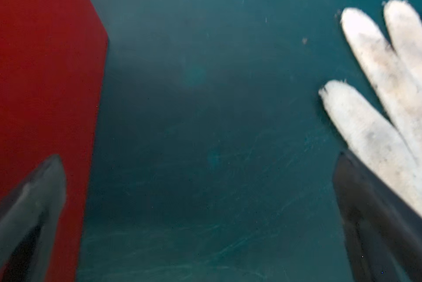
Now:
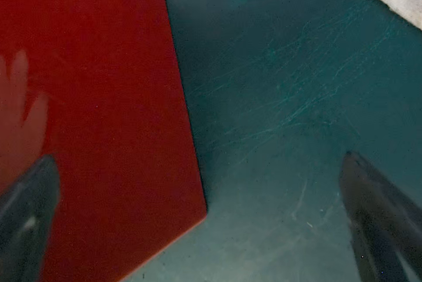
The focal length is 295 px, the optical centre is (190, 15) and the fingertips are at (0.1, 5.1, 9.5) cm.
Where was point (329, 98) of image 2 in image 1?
[268, 240]
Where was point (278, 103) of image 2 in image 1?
[207, 229]
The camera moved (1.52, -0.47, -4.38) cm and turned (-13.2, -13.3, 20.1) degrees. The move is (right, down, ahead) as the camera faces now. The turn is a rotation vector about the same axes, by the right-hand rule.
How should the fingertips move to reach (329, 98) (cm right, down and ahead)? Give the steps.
Match in image 1: (268, 240)
Lens distortion: small
With the camera's turn undone = (268, 240) rotated by (13.2, 13.3, -20.1) degrees = (394, 117)
Shift in x = 394 - 329 = 65 px
Pixels from centre = 394 - 190 = 204 px
Depth = (focal length * move right - pixels from centre * move ahead) / shift = (295 * 1.52 - 204 * (-4.38)) / 65 = (448.4 - (-893.52)) / 65 = 1341.92 / 65 = 20.6 cm
Right of the camera: about 9.7 cm
Down from the camera: about 5.4 cm
Offset = (right, down, depth) - fingertips = (9.7, 5.4, 20.6) - (0.1, 5.1, 9.5) = (9.6, 0.3, 11.1) cm
Between the fingers? no
